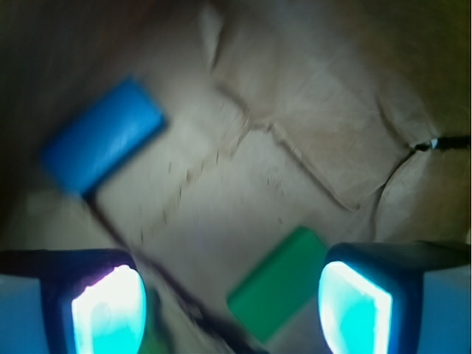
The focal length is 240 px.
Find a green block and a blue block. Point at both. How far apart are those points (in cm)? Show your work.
Green block: pixel (279, 291), depth ≈ 13.4 cm
Blue block: pixel (104, 136), depth ≈ 12.8 cm
Difference in the image plane ≈ 12.8 cm
Depth difference = 13.4 − 12.8 = 0.6 cm
Total distance = √(difference in the image plane² + depth difference²) = √(12.8² + 0.6²) = 12.8 cm
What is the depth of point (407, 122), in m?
0.14
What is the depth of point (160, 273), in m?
0.14
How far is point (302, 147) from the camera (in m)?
0.14
